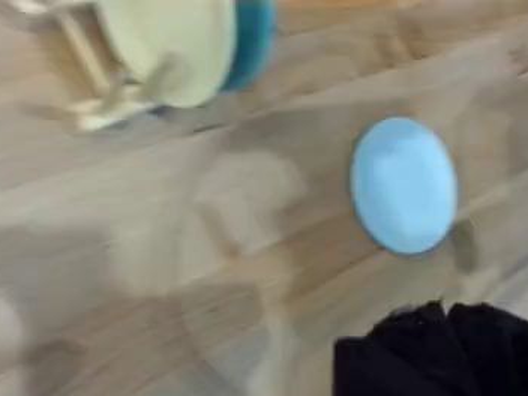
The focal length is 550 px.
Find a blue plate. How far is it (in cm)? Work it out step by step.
Location: (404, 171)
Edges: (404, 119), (404, 252)
Size in the image = 252 - 119 = 133 px
Real size: about 11.3 cm
Depth = focal length * real size / size in the image = 550 * 11.3 / 133 = 46.7 cm
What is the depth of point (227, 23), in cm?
26.7
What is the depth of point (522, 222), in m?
0.555
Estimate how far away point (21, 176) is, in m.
0.307
